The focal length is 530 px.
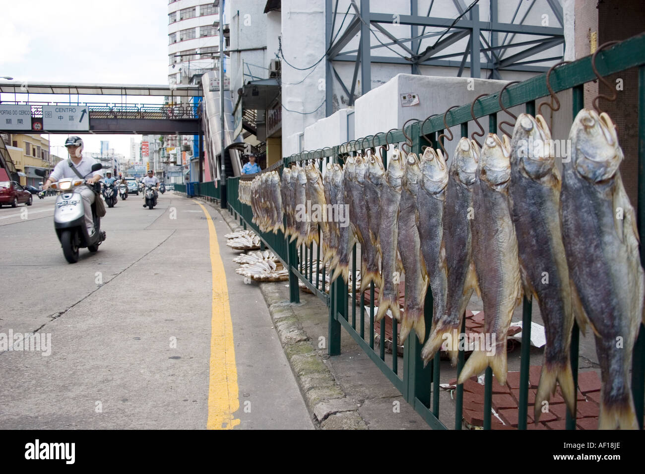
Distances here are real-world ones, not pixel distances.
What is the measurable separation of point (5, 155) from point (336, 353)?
142 feet

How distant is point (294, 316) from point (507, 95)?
12.1 ft

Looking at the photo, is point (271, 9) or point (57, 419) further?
point (271, 9)

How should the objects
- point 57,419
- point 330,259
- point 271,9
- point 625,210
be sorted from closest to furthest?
point 625,210
point 57,419
point 330,259
point 271,9

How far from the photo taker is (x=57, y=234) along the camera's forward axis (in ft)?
27.8

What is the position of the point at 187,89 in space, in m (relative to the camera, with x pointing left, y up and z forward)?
(11.88, 12.93, 46.75)

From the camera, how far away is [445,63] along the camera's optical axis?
14555mm

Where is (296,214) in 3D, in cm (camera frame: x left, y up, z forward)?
(22, 19, 459)

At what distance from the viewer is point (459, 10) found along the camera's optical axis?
41.7 ft

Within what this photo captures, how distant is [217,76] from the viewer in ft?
137

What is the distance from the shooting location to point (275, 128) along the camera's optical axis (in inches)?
749

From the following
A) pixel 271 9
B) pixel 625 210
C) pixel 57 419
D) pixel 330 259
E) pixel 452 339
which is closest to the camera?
pixel 625 210

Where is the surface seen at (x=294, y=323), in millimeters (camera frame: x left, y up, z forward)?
(258, -793, 4898)

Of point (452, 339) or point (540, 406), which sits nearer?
point (540, 406)

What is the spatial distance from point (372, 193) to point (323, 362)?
64.8 inches

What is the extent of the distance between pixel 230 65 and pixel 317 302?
24887 millimetres

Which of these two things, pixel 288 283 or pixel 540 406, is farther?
pixel 288 283

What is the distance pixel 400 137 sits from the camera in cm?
279

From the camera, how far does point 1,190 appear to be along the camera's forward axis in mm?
24453

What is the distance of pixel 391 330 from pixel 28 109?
44221 millimetres

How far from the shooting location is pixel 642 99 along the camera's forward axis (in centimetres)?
133

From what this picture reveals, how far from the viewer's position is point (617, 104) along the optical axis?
5164mm
